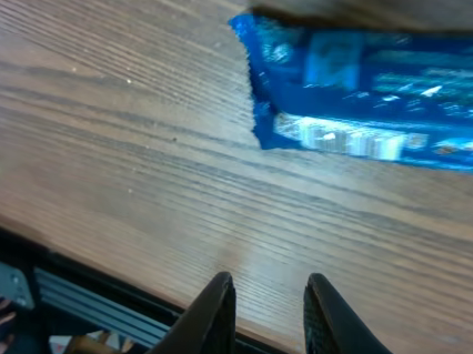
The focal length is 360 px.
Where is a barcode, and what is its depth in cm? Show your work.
Position in the image: (323, 134)
Opposite edges: (275, 127), (403, 147)
Size in the image = sqrt((403 - 275)**2 + (147 - 127)**2) = 130 px
Physical size ~ 5.1 cm
Distance from the camera = focal length * physical size / size in the image = 360 * 5.1 / 130 = 14.1 cm
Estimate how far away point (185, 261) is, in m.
0.268
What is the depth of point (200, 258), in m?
0.260
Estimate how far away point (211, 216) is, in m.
0.230
